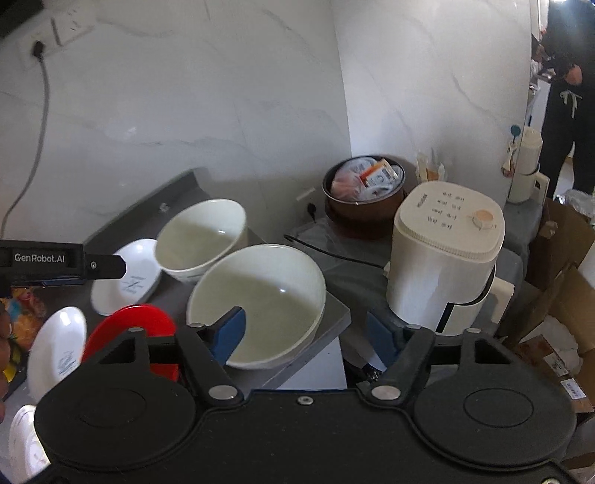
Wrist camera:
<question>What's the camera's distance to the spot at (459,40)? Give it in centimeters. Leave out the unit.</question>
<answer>41.2</answer>
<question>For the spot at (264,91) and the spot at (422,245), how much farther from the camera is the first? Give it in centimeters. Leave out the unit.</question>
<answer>22.6</answer>
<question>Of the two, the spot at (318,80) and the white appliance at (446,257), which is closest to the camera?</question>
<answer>white appliance at (446,257)</answer>
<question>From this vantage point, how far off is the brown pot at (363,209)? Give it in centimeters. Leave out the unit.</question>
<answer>66.0</answer>
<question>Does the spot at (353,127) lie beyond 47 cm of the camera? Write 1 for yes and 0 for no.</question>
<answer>1</answer>
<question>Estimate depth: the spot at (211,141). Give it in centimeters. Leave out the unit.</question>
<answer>60.3</answer>
